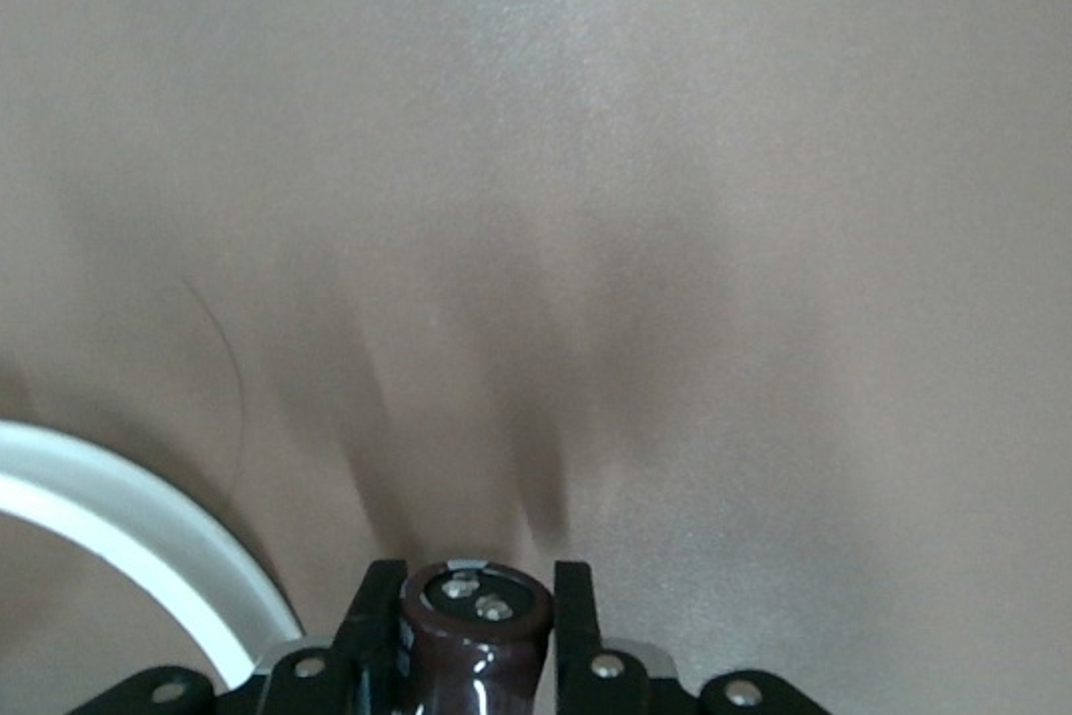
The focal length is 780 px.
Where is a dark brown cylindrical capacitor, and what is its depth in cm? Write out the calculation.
Pixel: (472, 663)
Endpoints: (403, 685), (534, 692)
Apparent size = sqrt((534 - 403)**2 + (692 - 685)**2) = 131 px
Real size ~ 2.3 cm
Depth = focal length * real size / apparent size = 780 * 2.3 / 131 = 13.7 cm
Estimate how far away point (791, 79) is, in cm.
15.6
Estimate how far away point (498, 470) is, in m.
0.175
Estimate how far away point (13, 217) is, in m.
0.170
